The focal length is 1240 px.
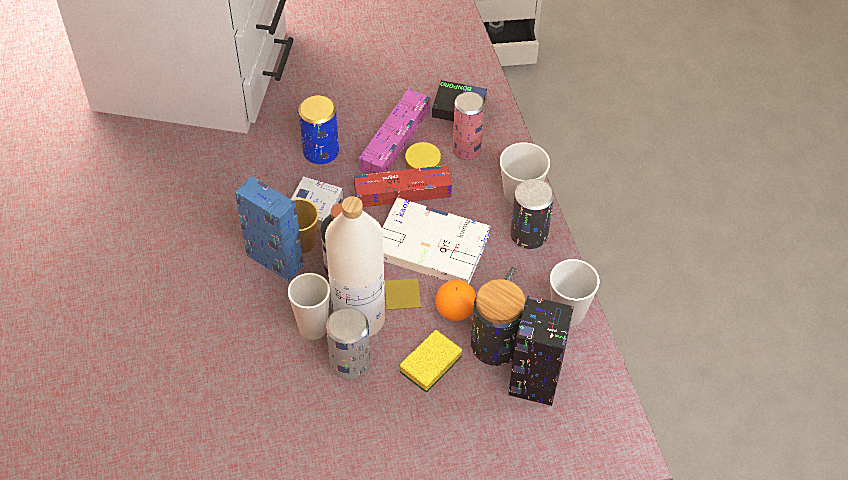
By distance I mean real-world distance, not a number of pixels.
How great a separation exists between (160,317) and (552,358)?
0.67 meters

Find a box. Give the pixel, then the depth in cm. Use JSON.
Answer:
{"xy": [539, 350], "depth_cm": 185.4}

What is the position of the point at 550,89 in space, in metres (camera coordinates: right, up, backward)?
(0.326, 0.388, -3.193)

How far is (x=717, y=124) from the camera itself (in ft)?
10.27

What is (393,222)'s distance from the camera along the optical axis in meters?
2.16

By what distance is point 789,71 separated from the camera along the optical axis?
10.625ft

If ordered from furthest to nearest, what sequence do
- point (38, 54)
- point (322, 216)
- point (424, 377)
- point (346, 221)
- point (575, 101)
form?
point (575, 101) > point (38, 54) > point (322, 216) > point (424, 377) > point (346, 221)

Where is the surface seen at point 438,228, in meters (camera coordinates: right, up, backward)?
(0.025, 0.020, -2.149)

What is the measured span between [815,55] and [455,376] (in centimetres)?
175.2

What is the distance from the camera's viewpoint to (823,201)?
299.1cm

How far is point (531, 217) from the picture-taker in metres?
2.08

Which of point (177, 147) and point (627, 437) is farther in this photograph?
point (177, 147)

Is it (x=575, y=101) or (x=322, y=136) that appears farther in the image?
(x=575, y=101)

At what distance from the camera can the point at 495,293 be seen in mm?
1931

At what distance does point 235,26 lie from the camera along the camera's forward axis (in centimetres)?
209.9

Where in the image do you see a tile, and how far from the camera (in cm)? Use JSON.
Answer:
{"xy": [402, 294], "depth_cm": 209.7}

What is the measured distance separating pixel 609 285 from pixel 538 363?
0.99 metres

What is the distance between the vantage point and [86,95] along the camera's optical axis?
2.30m

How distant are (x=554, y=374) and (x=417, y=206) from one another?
439mm
